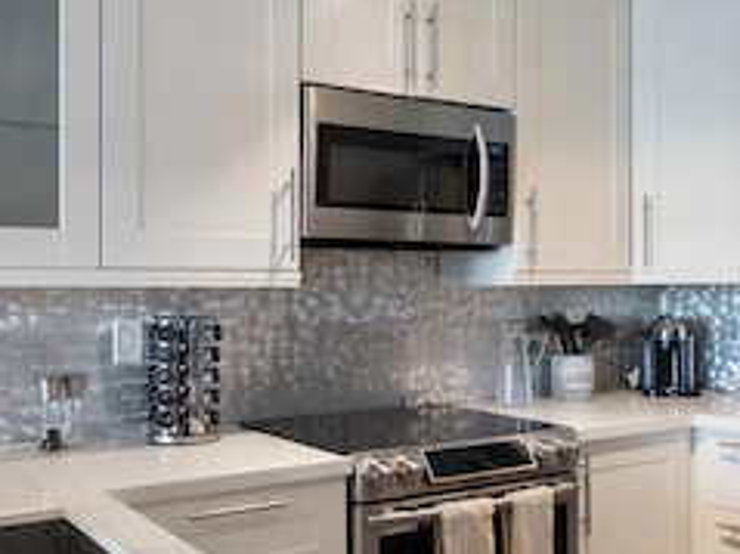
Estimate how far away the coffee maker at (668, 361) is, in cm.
319.7
